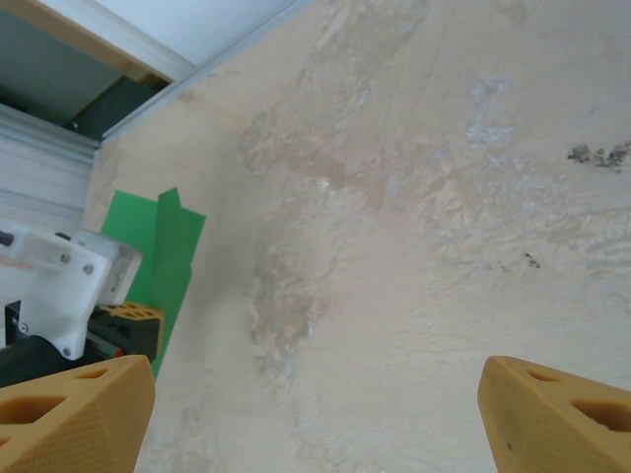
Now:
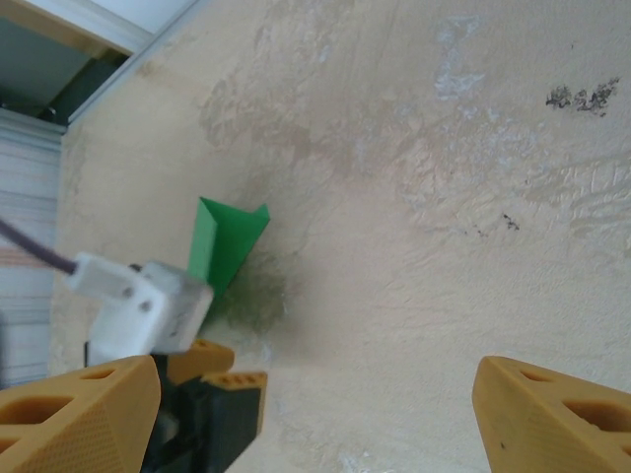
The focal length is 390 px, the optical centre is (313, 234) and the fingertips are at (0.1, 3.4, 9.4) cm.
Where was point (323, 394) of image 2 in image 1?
[343, 413]
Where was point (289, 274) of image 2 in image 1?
[316, 295]
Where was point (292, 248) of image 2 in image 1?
[321, 271]
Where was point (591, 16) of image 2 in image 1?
[609, 87]
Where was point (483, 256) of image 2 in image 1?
[505, 290]
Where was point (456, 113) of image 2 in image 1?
[485, 160]
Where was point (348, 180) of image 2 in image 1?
[380, 212]
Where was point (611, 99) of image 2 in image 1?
[627, 158]
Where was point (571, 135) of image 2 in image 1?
[590, 187]
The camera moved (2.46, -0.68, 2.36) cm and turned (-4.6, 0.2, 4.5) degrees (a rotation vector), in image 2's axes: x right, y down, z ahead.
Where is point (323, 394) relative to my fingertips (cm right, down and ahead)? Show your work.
Match in image 1: (343, 413)
Lens distortion: small
Without the rotation = (343, 413) rotated by (4.6, -0.2, -4.5) degrees = (353, 374)
Parallax in x = 353 − 323 = 30 px
Pixels from centre = 353 − 313 = 40 px
Depth = (focal length × move right − pixels from centre × move ahead) ÷ parallax = (390 × 2.46 − 40 × 2.36) ÷ 30 = (959.4 − 94.4) ÷ 30 = 865 ÷ 30 = 28.8 cm
Right of the camera ≈ 0.8 cm
Down from the camera ≈ 12.0 cm
Offset = (right, down, depth) − fingertips = (0.8, 12.0, 28.8) − (0.1, 3.4, 9.4) = (0.7, 8.6, 19.4) cm
If I closed now, would that point be between the fingertips? no
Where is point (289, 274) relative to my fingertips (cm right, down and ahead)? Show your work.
Match in image 1: (316, 295)
Lens distortion: small
Without the rotation = (316, 295) rotated by (4.6, -0.2, -4.5) degrees = (318, 263)
Parallax in x = 318 − 289 = 29 px
Pixels from centre = 318 − 313 = 5 px
Depth = (focal length × move right − pixels from centre × move ahead) ÷ parallax = (390 × 2.46 − 5 × 2.36) ÷ 29 = (959.4 − 11.8) ÷ 29 = 947.6 ÷ 29 = 32.7 cm
Right of the camera = (x − centre x) × depth ÷ focal length = (289 − 313) × 32.7 ÷ 390 = -2.0 cm
Down from the camera = (y − centre y) × depth ÷ focal length = (274 − 234) × 32.7 ÷ 390 = 3.4 cm
Offset = (right, down, depth) − fingertips = (-2.0, 3.4, 32.7) − (0.1, 3.4, 9.4) = (-2.1, 0.0, 23.3) cm
If I closed now, would that point be between the fingertips? no
